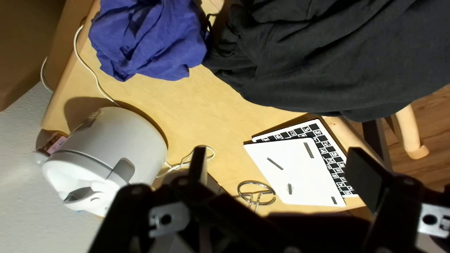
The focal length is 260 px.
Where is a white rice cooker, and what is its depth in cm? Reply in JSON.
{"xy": [110, 156], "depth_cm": 63.5}
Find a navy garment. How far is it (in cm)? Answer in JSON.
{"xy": [146, 33], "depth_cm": 39.9}
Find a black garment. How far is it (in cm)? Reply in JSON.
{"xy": [346, 57], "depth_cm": 32.3}
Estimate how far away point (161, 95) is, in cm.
69.0
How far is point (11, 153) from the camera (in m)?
0.90
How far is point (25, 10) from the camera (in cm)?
83.3
